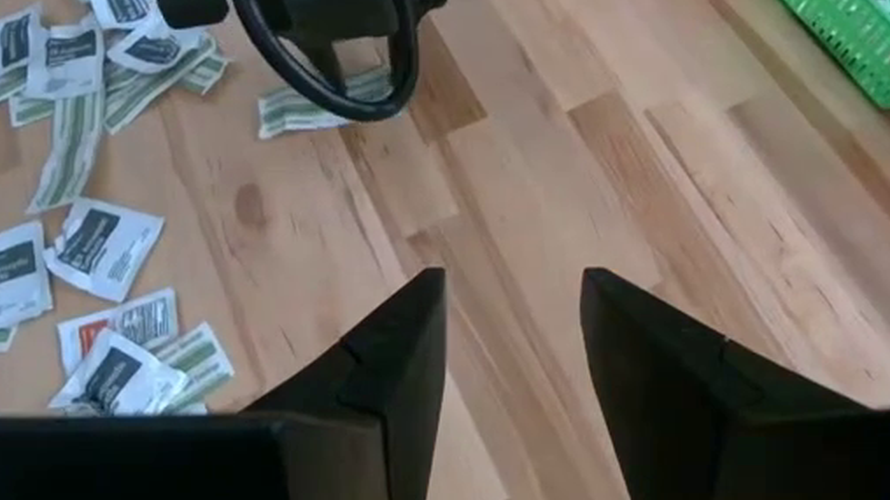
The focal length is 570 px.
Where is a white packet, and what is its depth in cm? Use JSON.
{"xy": [100, 250], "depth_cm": 31.8}
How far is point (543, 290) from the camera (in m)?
0.31
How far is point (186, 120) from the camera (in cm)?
35.4
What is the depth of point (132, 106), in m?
0.35
